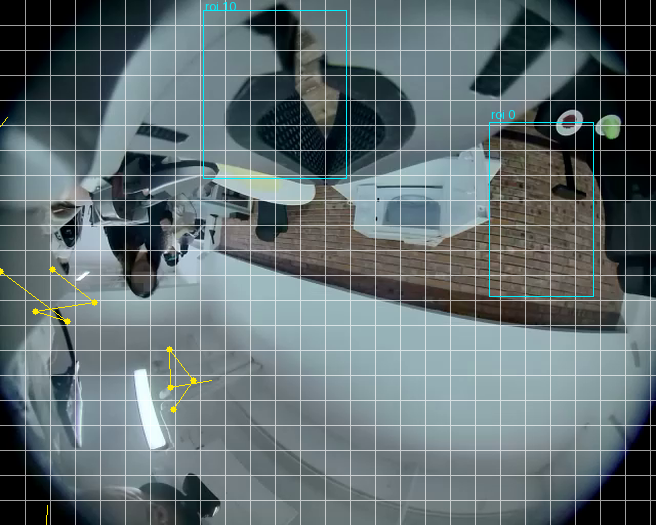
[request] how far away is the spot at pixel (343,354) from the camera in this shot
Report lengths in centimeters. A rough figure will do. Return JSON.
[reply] {"value_cm": 113}
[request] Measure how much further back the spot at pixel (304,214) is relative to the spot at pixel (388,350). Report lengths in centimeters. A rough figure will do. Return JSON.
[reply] {"value_cm": 57}
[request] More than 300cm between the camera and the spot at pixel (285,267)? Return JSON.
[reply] {"value": false}
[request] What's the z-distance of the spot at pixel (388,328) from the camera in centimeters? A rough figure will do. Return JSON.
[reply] {"value_cm": 96}
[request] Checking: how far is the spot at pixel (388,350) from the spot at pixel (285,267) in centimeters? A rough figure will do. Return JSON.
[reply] {"value_cm": 126}
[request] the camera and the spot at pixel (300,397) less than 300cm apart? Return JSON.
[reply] {"value": true}
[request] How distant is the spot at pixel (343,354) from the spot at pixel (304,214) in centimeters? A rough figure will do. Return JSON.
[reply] {"value_cm": 133}
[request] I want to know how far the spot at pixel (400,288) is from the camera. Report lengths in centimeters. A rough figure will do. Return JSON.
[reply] {"value_cm": 106}
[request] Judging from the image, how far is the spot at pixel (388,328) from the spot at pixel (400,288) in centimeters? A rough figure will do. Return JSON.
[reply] {"value_cm": 30}
